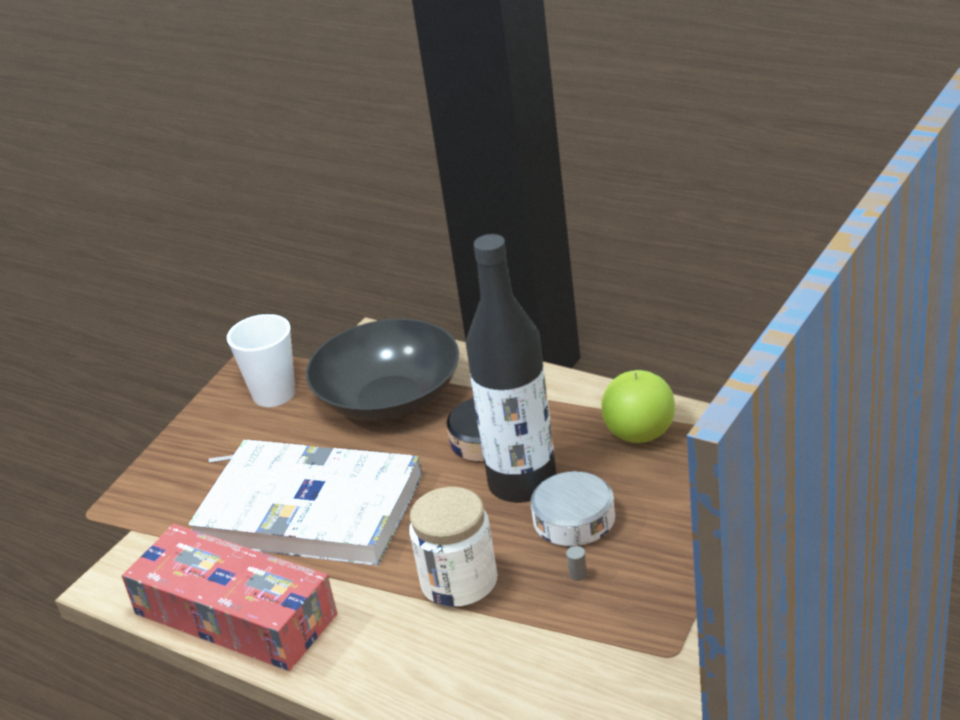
The photo places the cylinder at (576, 563) at a depth of 1.43 m.
The photo places the jar at (453, 546) at a depth of 1.38 m.
The photo places the point at (348, 311) at a depth of 3.60 m.
The photo places the can at (573, 509) at a depth of 1.48 m.
The photo places the point at (381, 474) at a depth of 1.57 m.
The photo places the box at (231, 596) at a depth of 1.41 m.
The real-world distance between the can at (573, 509) and the jar at (453, 546) is approximately 0.15 m.
The point at (23, 520) sits 3.08 m from the camera.
